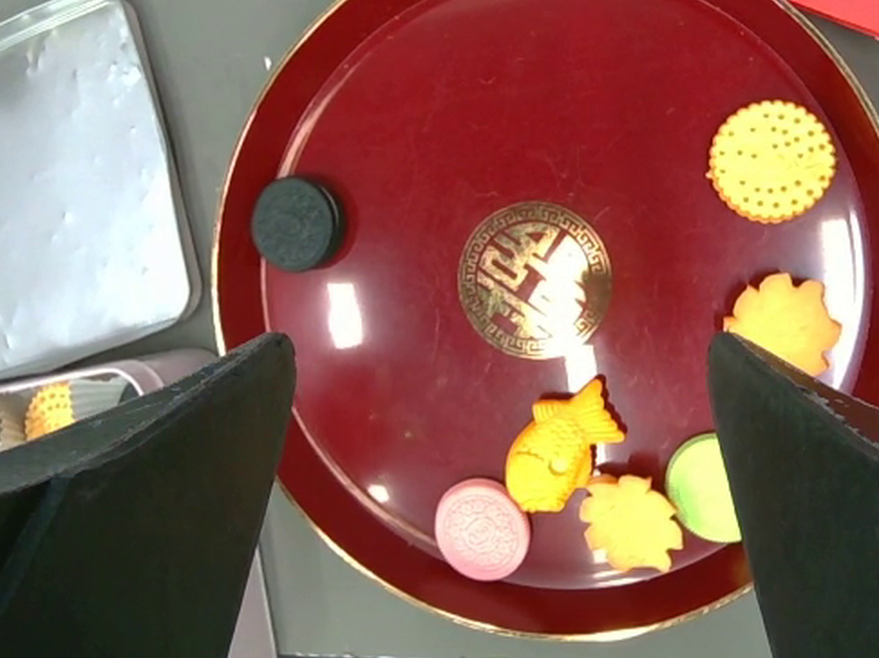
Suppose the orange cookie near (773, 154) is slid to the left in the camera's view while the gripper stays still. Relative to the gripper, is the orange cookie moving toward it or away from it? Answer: toward it
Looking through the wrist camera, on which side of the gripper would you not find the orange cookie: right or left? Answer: left
